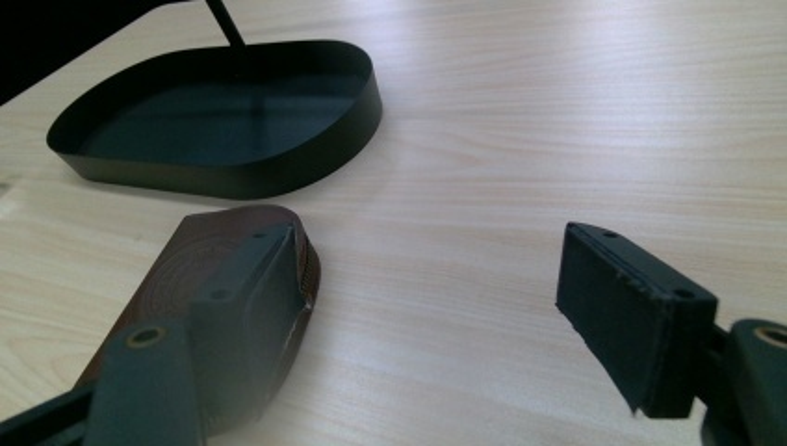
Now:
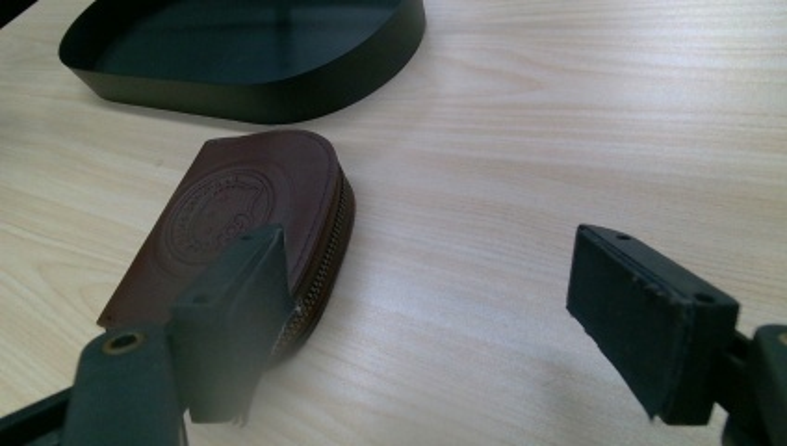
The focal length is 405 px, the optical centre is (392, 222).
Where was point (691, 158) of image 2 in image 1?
[600, 219]
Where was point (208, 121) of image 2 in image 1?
[187, 198]
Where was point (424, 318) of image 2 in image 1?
[382, 368]
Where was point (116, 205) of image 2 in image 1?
[93, 278]
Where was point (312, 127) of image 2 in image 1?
[281, 201]
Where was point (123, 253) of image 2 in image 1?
[99, 324]
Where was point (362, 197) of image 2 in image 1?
[326, 262]
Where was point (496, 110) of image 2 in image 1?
[442, 183]
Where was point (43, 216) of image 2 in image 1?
[18, 292]
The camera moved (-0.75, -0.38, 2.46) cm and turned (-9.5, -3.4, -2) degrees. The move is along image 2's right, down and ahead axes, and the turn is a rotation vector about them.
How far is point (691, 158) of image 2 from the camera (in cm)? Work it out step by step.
Same point in image 1: (600, 219)
Lens distortion: small
Without the rotation = (600, 219) rotated by (9.5, 3.4, 2) degrees = (636, 158)
Parallax in x = 636 - 691 = -55 px
Pixels from centre = 636 - 392 = 244 px
Depth = (focal length * move right - pixels from centre * move ahead) / parallax = (405 * (-0.75) - 244 * 2.46) / (-55) = (-303.75 - 600.24) / (-55) = -903.99 / (-55) = 16.4 cm
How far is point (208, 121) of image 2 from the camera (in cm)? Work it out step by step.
Same point in image 1: (187, 198)
Lens distortion: small
Without the rotation = (187, 198) rotated by (9.5, 3.4, 2) degrees = (214, 124)
Parallax in x = 214 - 208 = 6 px, too small to triangulate
Depth ~ 25.3 cm
